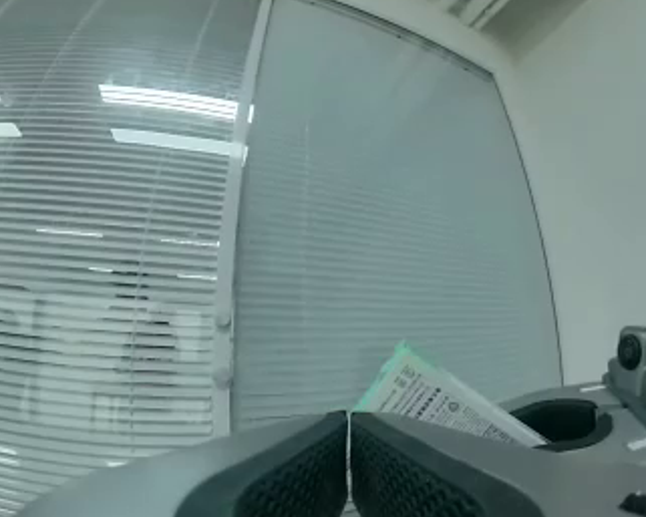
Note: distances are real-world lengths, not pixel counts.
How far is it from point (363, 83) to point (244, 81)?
36.9cm

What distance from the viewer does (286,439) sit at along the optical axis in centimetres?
8.3

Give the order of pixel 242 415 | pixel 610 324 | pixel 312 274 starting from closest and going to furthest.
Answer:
pixel 242 415 < pixel 312 274 < pixel 610 324

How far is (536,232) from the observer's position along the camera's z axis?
98.6cm

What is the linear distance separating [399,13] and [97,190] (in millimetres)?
1318

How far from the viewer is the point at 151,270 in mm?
549

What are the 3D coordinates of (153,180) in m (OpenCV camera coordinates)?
(-0.358, -0.167, 0.597)

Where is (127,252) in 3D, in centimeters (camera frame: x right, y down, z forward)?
(-37.9, -1.4, 54.2)

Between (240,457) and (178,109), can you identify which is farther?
(178,109)

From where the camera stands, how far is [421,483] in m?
0.066

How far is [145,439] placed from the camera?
0.457 metres

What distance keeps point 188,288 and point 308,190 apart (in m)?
0.347

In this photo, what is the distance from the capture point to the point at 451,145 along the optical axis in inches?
36.91

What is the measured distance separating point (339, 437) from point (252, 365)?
511 millimetres

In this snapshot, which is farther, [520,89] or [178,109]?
[520,89]

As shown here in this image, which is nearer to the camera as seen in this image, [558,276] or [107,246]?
[107,246]

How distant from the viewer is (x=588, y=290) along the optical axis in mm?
836

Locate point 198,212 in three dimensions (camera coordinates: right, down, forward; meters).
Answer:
(-0.259, -0.097, 0.610)

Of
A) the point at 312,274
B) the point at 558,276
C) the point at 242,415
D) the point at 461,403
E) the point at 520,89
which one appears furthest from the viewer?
the point at 520,89

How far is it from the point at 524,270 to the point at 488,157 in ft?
1.412

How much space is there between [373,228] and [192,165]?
0.443 m

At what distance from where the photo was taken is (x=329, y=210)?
0.711m

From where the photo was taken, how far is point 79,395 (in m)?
0.439
